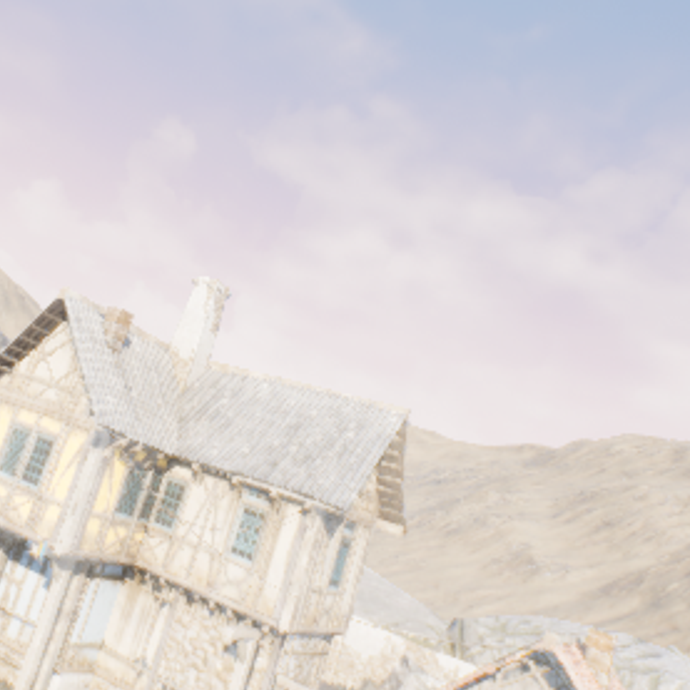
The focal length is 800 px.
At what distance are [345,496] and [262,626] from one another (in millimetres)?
3668

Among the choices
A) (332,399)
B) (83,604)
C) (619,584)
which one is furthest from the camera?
(619,584)

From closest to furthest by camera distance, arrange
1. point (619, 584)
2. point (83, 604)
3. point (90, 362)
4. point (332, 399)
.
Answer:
point (90, 362) → point (83, 604) → point (332, 399) → point (619, 584)

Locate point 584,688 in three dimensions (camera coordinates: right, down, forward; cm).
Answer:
(421, 634, 1675)

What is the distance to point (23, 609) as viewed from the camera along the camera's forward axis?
2067 centimetres

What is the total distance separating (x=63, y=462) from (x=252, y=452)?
4.88 m

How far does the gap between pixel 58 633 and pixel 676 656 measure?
32.7 meters

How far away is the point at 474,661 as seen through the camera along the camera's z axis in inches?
1487

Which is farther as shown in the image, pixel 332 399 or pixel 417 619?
pixel 417 619

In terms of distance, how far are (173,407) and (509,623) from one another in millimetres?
24422

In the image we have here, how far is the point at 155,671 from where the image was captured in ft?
67.7

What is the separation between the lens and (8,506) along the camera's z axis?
19194 mm

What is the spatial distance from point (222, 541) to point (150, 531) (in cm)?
219

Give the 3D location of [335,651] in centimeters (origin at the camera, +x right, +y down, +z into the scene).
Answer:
(-90, 1374, 3815)

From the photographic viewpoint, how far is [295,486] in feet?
65.1

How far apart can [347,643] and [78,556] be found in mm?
21788

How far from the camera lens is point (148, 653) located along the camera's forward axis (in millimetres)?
20862

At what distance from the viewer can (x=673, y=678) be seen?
38948 mm

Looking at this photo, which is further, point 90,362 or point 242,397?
point 242,397

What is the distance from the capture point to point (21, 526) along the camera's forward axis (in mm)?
18849

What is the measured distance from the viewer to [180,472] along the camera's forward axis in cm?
2143

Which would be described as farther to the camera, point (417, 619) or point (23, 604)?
point (417, 619)

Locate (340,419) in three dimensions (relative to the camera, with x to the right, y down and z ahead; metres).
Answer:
(-0.34, 1.94, 21.95)
